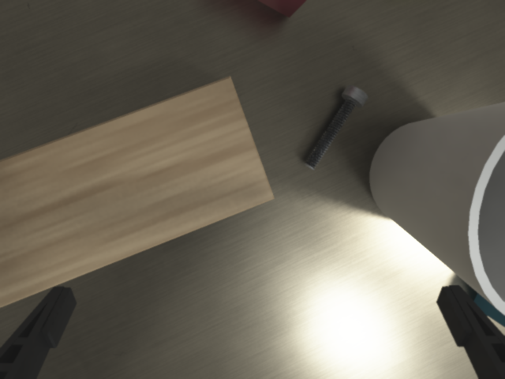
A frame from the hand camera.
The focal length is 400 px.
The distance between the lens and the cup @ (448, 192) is 13 centimetres.
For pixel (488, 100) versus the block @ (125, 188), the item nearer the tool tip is the block @ (125, 188).
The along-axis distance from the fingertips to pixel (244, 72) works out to 10 centimetres.
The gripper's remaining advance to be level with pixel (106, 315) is 4 centimetres.
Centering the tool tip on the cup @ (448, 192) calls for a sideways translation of 6 centimetres to the right.
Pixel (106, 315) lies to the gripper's left.
